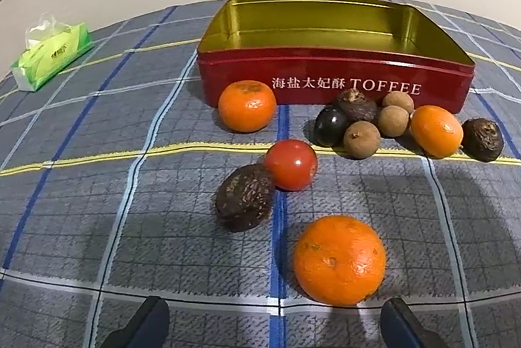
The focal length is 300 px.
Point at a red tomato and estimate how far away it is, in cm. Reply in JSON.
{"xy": [292, 161], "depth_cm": 16.4}
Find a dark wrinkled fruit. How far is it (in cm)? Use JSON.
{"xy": [244, 197], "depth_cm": 15.2}
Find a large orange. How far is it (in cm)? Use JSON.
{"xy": [338, 253], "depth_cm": 12.1}
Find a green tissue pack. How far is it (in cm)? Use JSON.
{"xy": [53, 45], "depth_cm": 31.3}
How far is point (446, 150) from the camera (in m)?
0.178
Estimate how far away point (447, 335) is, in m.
0.125
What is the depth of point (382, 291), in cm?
14.1
